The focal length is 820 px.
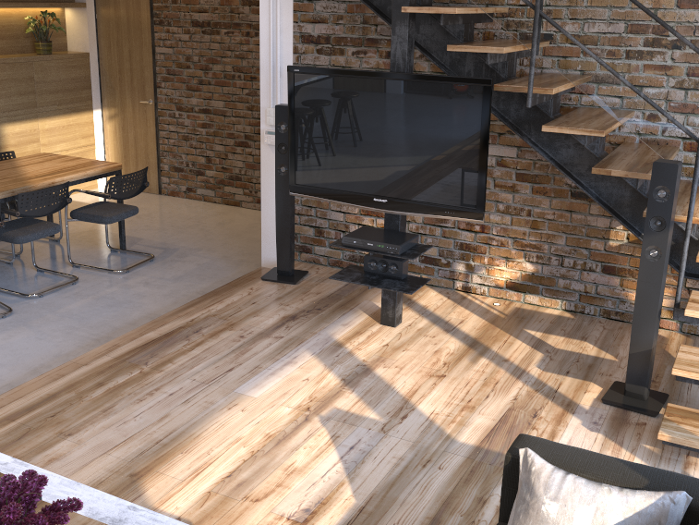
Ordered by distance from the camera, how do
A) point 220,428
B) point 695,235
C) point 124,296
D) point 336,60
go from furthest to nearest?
point 124,296, point 336,60, point 695,235, point 220,428

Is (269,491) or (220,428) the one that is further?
(220,428)

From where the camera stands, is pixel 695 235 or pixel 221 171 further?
pixel 221 171

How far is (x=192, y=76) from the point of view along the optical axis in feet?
27.1

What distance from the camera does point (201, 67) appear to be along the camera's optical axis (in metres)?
8.17

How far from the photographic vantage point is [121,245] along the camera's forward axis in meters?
6.88

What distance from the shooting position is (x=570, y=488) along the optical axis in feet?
7.62

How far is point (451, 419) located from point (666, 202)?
1.40 m

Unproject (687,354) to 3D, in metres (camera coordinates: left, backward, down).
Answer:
(-1.53, -3.75, 0.42)

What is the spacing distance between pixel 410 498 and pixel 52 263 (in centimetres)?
430

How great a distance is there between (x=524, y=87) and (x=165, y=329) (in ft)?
8.02

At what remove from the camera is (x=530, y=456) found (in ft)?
7.99

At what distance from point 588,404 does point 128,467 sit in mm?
2197

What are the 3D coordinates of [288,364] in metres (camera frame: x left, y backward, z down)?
(0.33, -4.40, 0.55)

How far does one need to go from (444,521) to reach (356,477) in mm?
435

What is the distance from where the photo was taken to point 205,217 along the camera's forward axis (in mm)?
7997

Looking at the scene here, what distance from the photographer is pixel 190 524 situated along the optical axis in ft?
10.1

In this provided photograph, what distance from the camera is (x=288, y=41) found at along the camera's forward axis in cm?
565

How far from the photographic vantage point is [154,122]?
8.62 m

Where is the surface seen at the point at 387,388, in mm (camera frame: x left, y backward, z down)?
(-191, -4166, 638)

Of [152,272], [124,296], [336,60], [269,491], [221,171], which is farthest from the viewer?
[221,171]

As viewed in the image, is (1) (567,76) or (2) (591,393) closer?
(1) (567,76)

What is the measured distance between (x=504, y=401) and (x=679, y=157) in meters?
1.42
